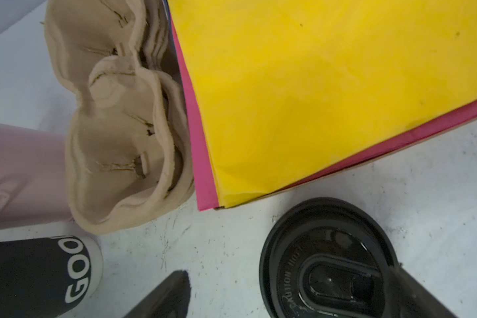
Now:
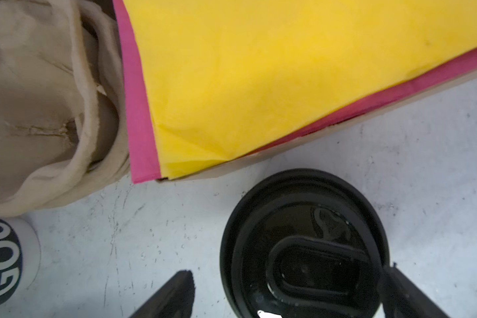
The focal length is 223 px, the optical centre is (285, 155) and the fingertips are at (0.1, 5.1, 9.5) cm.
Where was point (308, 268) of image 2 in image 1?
[332, 281]
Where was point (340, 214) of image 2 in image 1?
[355, 236]
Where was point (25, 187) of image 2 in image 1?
[114, 212]
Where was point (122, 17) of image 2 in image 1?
[187, 83]
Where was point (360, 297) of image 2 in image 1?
[375, 307]
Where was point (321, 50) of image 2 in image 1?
[338, 110]
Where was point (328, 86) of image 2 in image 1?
[344, 137]
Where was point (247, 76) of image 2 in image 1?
[282, 129]
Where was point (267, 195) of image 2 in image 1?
[296, 220]
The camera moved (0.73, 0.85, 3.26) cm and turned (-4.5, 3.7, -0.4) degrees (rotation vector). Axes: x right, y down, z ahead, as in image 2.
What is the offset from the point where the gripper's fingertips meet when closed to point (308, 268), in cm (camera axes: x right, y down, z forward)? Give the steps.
Match in image 1: (332, 281)
Lens distortion: small, but non-square pixels can throw off triangulation
Estimated depth ≈ 11.2 cm
Right of the camera ≈ 1.2 cm
Down from the camera ≈ 5.3 cm
Offset = (right, down, depth) - fingertips = (1.2, 5.3, 11.2) - (0.1, 5.1, 9.5) = (1.1, 0.2, 1.7) cm
Is that point where the fingertips would close? maybe
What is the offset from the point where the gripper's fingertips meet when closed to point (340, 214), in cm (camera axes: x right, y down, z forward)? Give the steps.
Match in image 1: (355, 236)
Lens distortion: small
With the camera's turn undone = (355, 236) rotated by (4.5, -3.7, 0.4) degrees = (337, 216)
Parallax in x = 337 - 340 = -3 px, too small to triangulate
Estimated depth ≈ 10.8 cm
Right of the camera ≈ 2.7 cm
Down from the camera ≈ 2.7 cm
Offset = (right, down, depth) - fingertips = (2.7, 2.7, 10.8) - (0.1, 5.1, 9.5) = (2.6, -2.4, 1.3) cm
Is that point where the fingertips would close? no
